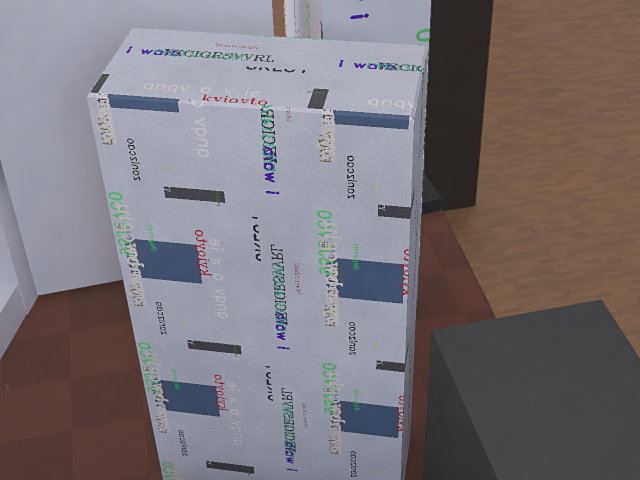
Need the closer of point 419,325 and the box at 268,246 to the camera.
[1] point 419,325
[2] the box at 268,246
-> 2
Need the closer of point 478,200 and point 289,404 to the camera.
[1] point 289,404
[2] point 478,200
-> 1
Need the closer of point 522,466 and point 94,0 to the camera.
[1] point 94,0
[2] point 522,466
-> 2
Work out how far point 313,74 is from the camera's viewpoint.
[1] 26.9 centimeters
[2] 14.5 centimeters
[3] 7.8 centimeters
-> 1
